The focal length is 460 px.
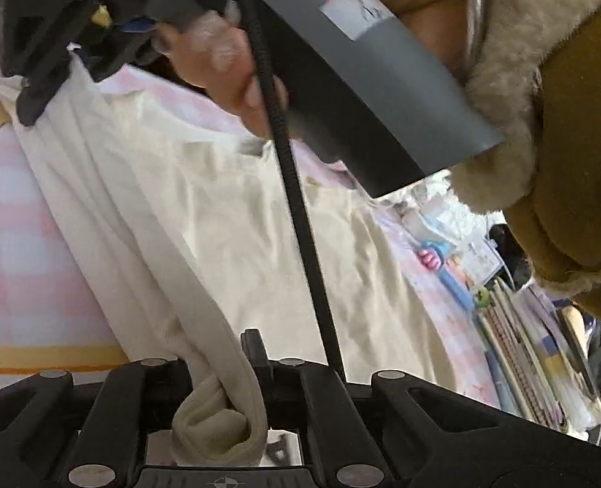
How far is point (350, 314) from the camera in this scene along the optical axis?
0.410 metres

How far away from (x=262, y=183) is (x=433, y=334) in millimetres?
272

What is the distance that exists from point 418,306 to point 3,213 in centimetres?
44.8

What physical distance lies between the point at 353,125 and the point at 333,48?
21mm

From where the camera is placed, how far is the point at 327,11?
11.1 cm

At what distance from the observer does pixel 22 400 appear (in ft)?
0.250

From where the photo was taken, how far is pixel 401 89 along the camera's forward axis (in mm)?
113

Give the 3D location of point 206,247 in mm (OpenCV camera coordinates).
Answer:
(-69, 3, 333)

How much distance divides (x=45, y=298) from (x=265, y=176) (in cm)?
26.4

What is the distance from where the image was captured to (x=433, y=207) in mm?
763

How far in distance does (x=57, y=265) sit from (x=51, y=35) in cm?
12.6

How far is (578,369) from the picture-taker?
586 millimetres

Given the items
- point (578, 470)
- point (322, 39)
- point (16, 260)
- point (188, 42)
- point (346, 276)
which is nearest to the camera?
point (578, 470)

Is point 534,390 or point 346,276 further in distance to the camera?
point 534,390

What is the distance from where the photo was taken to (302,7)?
0.111 meters

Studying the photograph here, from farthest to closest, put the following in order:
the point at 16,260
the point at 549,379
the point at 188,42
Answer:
the point at 549,379 → the point at 16,260 → the point at 188,42

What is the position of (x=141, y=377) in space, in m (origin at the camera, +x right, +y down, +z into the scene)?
(-0.034, 0.030, 0.093)

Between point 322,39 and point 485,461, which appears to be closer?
point 485,461

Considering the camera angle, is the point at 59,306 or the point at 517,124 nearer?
the point at 517,124

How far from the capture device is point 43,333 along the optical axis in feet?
0.632

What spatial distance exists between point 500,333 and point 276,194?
18.40 inches

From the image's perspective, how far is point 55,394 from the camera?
0.257 feet

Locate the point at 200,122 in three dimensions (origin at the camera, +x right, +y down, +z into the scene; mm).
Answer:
(-104, -128, 464)
